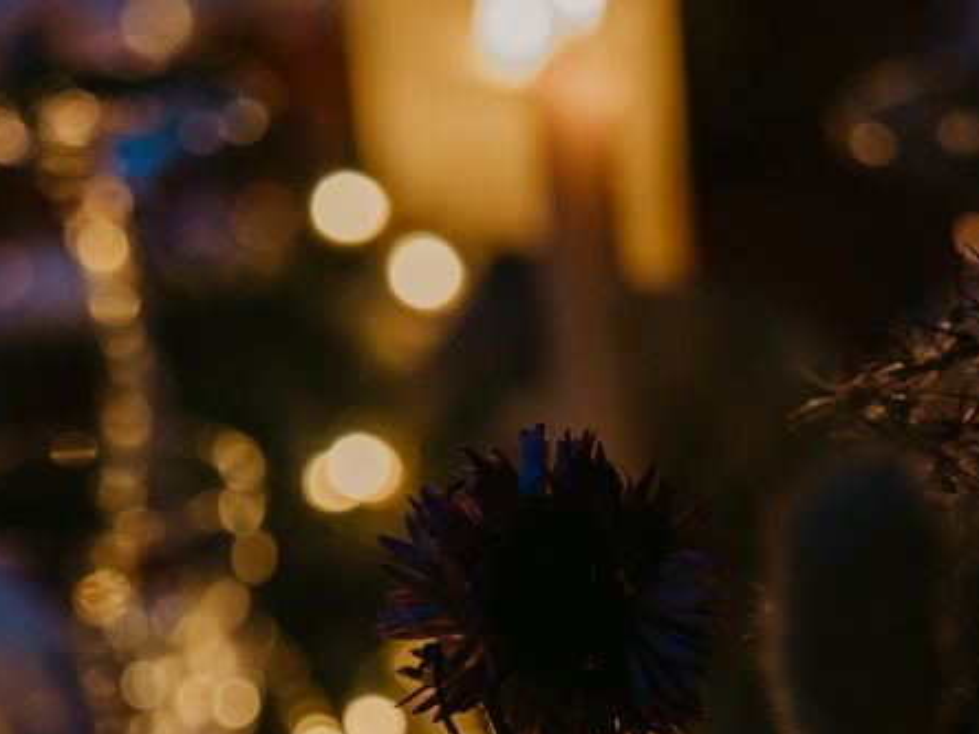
width of the dried flower near (556, 598) in scene = 1.2 inches
the dried flower near (556, 598) distance to camera = 13.1 inches
range to the seed pod near (858, 629) = 12.2 inches
